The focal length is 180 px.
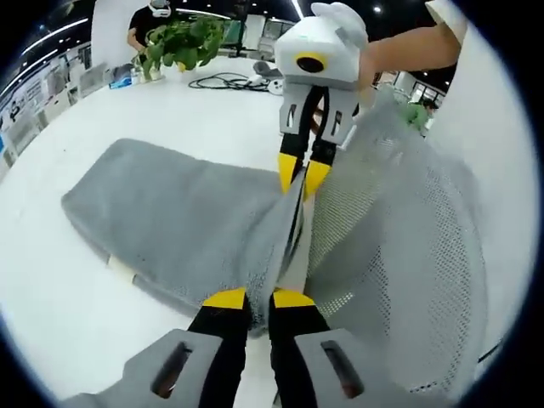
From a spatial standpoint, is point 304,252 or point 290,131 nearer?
point 290,131

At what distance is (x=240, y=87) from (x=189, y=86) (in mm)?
191

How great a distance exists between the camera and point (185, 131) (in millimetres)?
313

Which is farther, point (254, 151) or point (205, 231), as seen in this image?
point (254, 151)

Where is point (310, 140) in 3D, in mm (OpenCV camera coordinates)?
(101, -151, 380)

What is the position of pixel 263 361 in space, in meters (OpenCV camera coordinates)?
(-0.003, 0.147, 0.126)

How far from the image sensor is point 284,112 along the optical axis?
0.18 metres

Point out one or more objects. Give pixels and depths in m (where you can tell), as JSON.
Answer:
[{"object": "grey mesh chair", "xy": [399, 246]}, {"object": "grey towel", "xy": [170, 217], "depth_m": 0.174}, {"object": "white round table", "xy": [51, 314]}, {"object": "potted plant", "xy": [178, 42]}, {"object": "person", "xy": [144, 17]}]

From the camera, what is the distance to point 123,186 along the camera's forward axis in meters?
0.18

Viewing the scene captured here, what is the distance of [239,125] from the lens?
1.177 feet

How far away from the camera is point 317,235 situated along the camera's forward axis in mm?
228

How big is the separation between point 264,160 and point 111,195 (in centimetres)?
24.5

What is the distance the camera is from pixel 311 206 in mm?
260

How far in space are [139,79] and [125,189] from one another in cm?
73.7

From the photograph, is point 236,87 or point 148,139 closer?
point 148,139

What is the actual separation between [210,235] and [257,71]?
79.1 centimetres

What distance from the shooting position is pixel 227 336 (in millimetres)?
61

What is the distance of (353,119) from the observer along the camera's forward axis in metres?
0.15
